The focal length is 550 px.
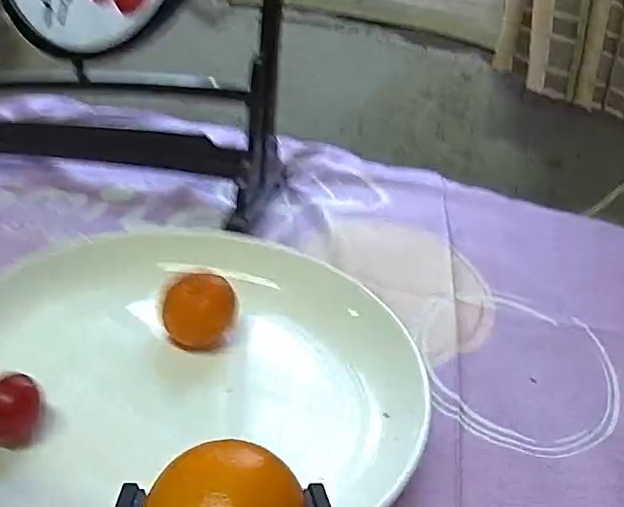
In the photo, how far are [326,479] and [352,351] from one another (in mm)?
88

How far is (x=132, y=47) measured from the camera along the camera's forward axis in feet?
1.331

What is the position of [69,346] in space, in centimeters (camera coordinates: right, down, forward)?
(-13.7, 5.0, 28.8)

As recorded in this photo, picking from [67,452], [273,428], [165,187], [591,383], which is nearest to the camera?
[67,452]

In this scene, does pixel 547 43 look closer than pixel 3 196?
No

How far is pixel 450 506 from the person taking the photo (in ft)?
0.774

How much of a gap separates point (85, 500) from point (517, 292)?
0.329 m

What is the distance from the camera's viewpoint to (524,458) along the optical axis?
26.4 centimetres

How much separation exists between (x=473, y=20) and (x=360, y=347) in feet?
2.772

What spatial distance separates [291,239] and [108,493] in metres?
0.265

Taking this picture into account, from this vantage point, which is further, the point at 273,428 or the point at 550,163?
the point at 550,163

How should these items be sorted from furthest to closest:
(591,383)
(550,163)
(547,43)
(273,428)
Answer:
1. (550,163)
2. (547,43)
3. (591,383)
4. (273,428)

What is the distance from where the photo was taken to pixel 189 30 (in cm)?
104.0

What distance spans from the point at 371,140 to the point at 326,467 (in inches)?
35.87

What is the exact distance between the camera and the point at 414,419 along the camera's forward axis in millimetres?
248

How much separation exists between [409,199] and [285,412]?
0.292m

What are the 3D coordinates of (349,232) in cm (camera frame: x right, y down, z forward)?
(3.0, -1.7, 44.2)

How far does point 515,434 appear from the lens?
27.9 centimetres

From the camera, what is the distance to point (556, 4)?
0.702 metres

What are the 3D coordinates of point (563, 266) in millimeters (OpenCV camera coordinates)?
(219, 3, 447)

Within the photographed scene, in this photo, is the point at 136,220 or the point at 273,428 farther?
the point at 136,220

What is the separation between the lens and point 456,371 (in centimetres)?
31.7

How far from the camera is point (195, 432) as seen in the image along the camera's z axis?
0.251 m
